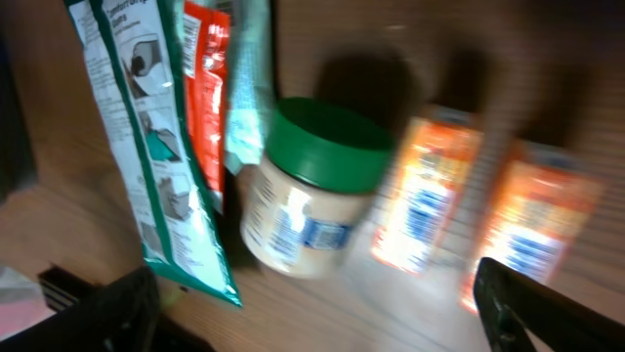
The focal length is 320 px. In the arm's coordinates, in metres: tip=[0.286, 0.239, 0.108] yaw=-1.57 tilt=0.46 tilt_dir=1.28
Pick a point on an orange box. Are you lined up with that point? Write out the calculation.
Orange box: pixel (443, 138)
Where the gripper would land: (374, 203)
Offset right in the picture ≈ 0.029 m
Offset up in the picture ≈ 0.037 m
Picture right, in the arm's axes = (cos(yaw), sin(yaw)) = (cos(-1.57), sin(-1.57)) = (0.001, -1.000)
Picture up, in the arm's axes = (-sin(yaw), cos(yaw)) = (1.000, 0.001)
Move = offset right × picture right + offset up × picture up = 0.029 × (0.001, -1.000) + 0.037 × (1.000, 0.001) = (0.037, -0.029) m
Target = tip + move = (0.286, 0.239) + (0.037, -0.029) = (0.323, 0.210) m
Length of the move = √(0.037² + (-0.029)²) = 0.047 m
Lined up (within 0.02 m)? 0.047 ≥ 0.02, so no
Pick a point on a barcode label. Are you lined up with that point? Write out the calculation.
Barcode label: pixel (191, 23)
Where the gripper would land: (374, 203)
Offset right in the picture ≈ -0.106 m
Offset up in the picture ≈ 0.089 m
Picture right, in the arm's axes = (cos(yaw), sin(yaw)) = (cos(-1.57), sin(-1.57)) = (0.001, -1.000)
Picture up, in the arm's axes = (-sin(yaw), cos(yaw)) = (1.000, 0.001)
Move = offset right × picture right + offset up × picture up = -0.106 × (0.001, -1.000) + 0.089 × (1.000, 0.001) = (0.089, 0.106) m
Target = tip + move = (0.286, 0.239) + (0.089, 0.106) = (0.375, 0.345) m
Length of the move = √(0.089² + 0.106²) = 0.138 m
Lined up (within 0.02 m)? 0.138 ≥ 0.02, so no
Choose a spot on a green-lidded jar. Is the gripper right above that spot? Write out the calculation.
Green-lidded jar: pixel (328, 148)
Where the gripper would land: (374, 203)
Offset right in the picture ≈ -0.016 m
Offset up in the picture ≈ 0.031 m
Picture right, in the arm's axes = (cos(yaw), sin(yaw)) = (cos(-1.57), sin(-1.57)) = (0.001, -1.000)
Picture up, in the arm's axes = (-sin(yaw), cos(yaw)) = (1.000, 0.001)
Move = offset right × picture right + offset up × picture up = -0.016 × (0.001, -1.000) + 0.031 × (1.000, 0.001) = (0.031, 0.016) m
Target = tip + move = (0.286, 0.239) + (0.031, 0.016) = (0.317, 0.255) m
Length of the move = √(0.031² + 0.016²) = 0.035 m
Lined up (within 0.02 m)? 0.035 ≥ 0.02, so no
